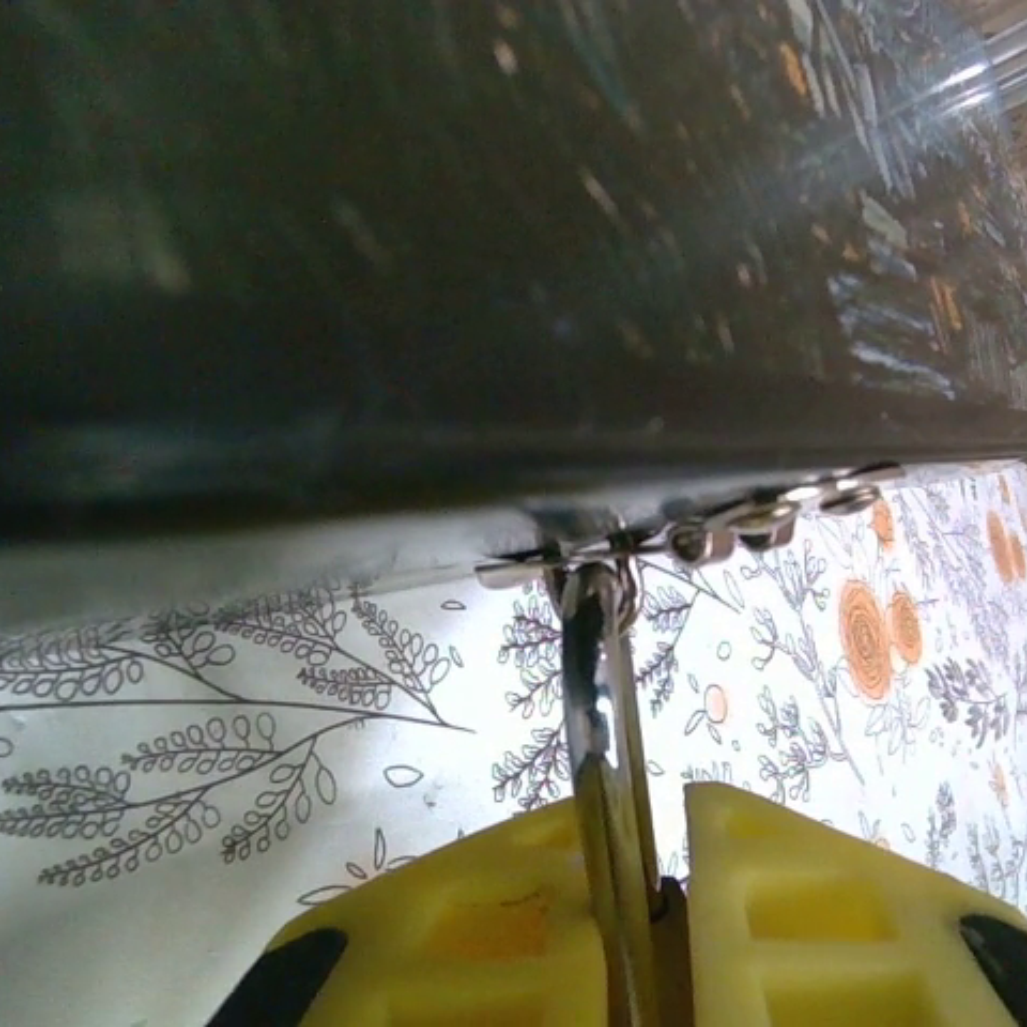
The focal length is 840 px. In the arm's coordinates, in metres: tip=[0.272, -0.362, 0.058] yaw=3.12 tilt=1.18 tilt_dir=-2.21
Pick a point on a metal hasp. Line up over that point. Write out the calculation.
Metal hasp: pixel (595, 600)
Going straight down, the gripper lands at: (403, 831)
Offset right in the image: about -0.035 m (as if seen from straight overhead; perspective puts the point's pixel right of the landing spot)
Offset up in the image: about 0.012 m
Image right, in the arm's axes = (cos(yaw), sin(yaw)) = (cos(3.12), sin(3.12)) = (-1.000, 0.022)
Image up, in the arm's axes = (-sin(yaw), cos(yaw)) = (-0.022, -1.000)
Move = offset right * image right + offset up * image up = -0.035 * (-1.000, 0.022) + 0.012 * (-0.022, -1.000) = (0.035, -0.013) m
Target = tip + move = (0.272, -0.362) + (0.035, -0.013) = (0.307, -0.375) m
Distance to move = sqrt(0.035^2 + (-0.013)^2) = 0.037 m
Lined up to begin with (within 0.02 m)? 0.037 >= 0.02, so no
